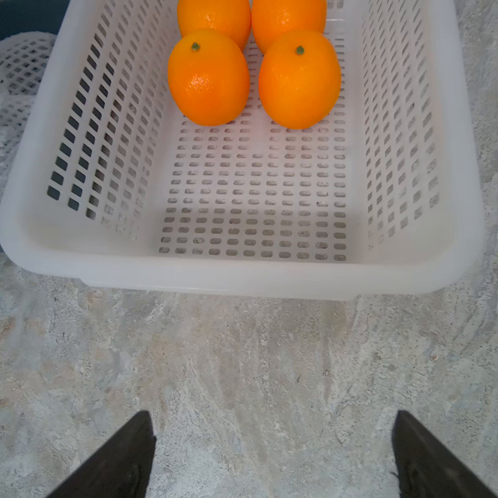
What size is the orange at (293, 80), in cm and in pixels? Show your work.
Actual size ≈ 7.3 cm
Opposite edges: (258, 80), (341, 80)
Apparent size = 341 - 258 = 83 px
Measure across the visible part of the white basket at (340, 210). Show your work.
Actual size ≈ 26.7 cm
Opposite edges: (19, 149), (474, 149)
Apparent size = 474 - 19 = 455 px
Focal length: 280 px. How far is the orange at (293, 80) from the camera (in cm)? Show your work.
Depth = focal length * actual size / apparent size = 280 * 7.3 / 83 = 24.6 cm
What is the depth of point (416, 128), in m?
0.185
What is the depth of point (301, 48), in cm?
23.5
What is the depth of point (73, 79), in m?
0.198
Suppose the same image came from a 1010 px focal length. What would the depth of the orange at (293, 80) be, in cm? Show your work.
Depth = focal length * actual size / apparent size = 1010 * 7.3 / 83 = 88.8 cm
